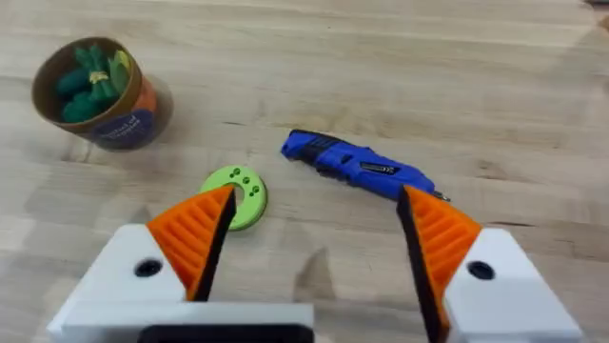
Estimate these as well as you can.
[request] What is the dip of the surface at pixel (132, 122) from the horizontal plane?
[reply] 88°.
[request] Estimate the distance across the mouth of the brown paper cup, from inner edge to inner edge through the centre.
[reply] 123 millimetres.
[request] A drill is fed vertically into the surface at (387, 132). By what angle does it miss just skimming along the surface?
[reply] 90°.
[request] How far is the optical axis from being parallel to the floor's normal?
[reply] 20°.
